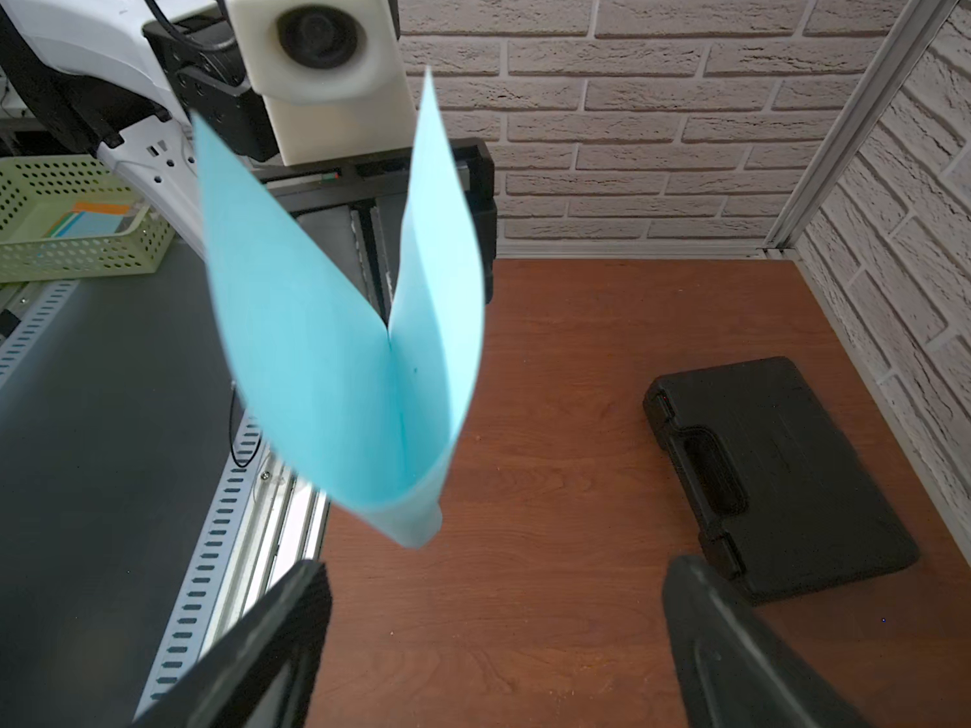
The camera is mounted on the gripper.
Tell me if the black case at x=801, y=526 would slide into a 10 centimetres opening without touching the sides. Return JSON.

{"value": false}

Which one's nearer, the black case at x=801, y=526 or the green perforated basket at x=18, y=182? Return JSON.

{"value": "black case"}

